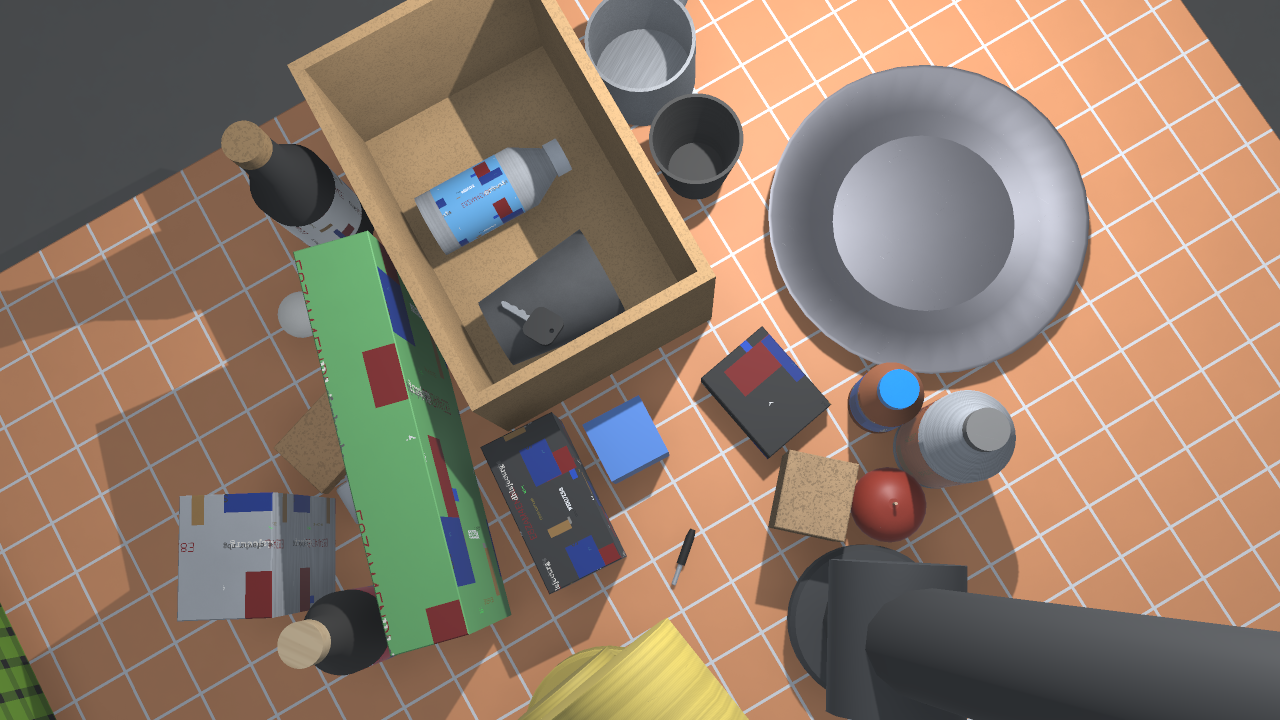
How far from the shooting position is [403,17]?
88.8cm

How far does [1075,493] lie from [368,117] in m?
0.677

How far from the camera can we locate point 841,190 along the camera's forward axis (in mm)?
1022

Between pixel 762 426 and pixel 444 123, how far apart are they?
39.0 cm

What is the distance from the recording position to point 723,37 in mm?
1051

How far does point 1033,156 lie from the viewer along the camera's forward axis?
1009 mm

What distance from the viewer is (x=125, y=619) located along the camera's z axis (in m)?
0.998

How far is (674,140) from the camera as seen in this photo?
3.330 ft

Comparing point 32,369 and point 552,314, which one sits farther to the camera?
point 32,369

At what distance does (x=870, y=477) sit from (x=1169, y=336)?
291 mm

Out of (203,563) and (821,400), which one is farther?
(821,400)

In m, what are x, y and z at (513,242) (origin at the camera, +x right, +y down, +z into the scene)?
(-0.111, -0.103, 1.029)

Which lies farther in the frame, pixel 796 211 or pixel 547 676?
pixel 796 211

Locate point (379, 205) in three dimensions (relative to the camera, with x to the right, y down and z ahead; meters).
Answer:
(-0.195, -0.116, 0.880)

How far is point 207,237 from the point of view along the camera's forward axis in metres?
1.044

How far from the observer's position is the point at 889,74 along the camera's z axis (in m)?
1.016

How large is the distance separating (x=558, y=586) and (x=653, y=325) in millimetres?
215

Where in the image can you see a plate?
(928,218)
